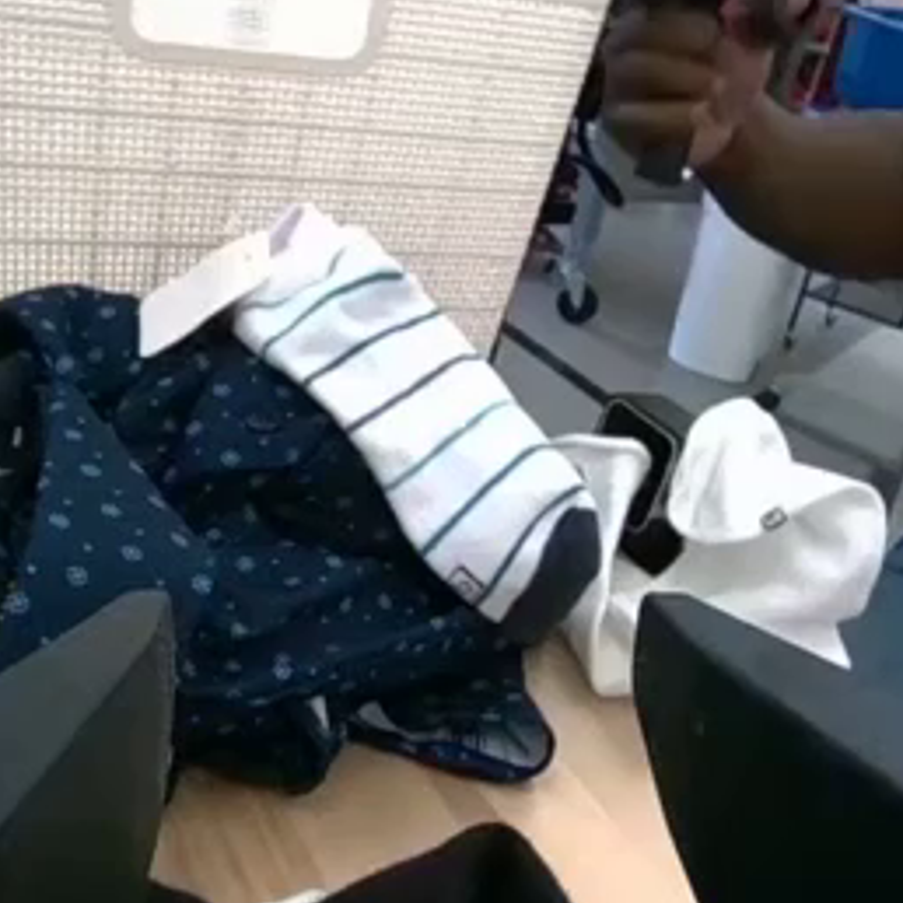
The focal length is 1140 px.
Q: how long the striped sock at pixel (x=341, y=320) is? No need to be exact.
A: That's around 15 cm.
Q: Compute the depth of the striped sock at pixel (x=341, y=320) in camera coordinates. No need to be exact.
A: Roughly 38 cm from the viewpoint.
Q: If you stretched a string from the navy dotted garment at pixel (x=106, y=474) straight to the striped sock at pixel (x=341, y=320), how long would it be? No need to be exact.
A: Straight line: 10 cm.
